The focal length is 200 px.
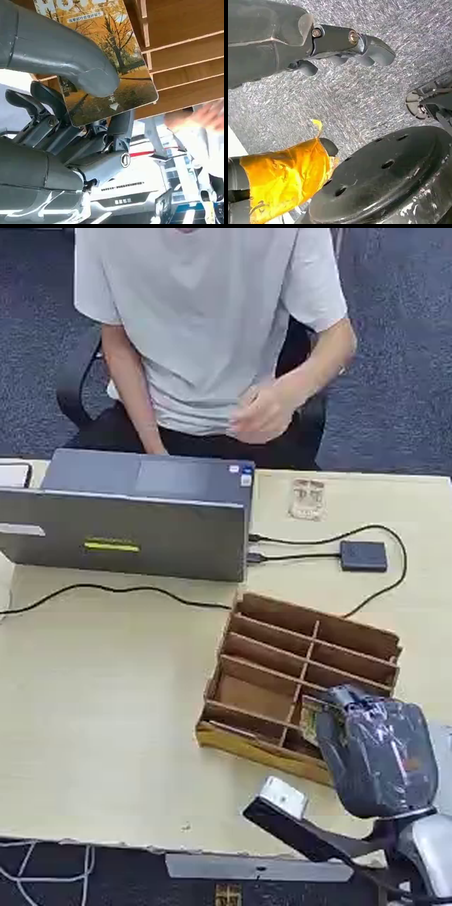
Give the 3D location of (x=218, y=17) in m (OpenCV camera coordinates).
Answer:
(0.076, -0.067, 0.143)

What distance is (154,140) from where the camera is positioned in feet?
11.20

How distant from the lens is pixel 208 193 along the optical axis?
5.491 feet

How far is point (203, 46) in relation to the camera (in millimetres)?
166

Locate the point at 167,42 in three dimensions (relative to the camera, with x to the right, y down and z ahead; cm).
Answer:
(4.0, -5.0, 14.7)

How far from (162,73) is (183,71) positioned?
0.063 feet

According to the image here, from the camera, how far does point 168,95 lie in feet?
0.69

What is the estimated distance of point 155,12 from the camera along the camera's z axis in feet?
0.51

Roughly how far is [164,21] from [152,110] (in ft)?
0.30

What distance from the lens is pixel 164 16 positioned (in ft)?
0.50

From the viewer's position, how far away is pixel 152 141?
11.206ft

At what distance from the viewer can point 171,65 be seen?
16.7 cm

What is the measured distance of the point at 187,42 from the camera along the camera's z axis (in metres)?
0.17

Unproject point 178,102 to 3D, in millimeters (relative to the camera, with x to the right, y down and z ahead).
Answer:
(68, -10, 208)

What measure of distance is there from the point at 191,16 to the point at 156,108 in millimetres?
94
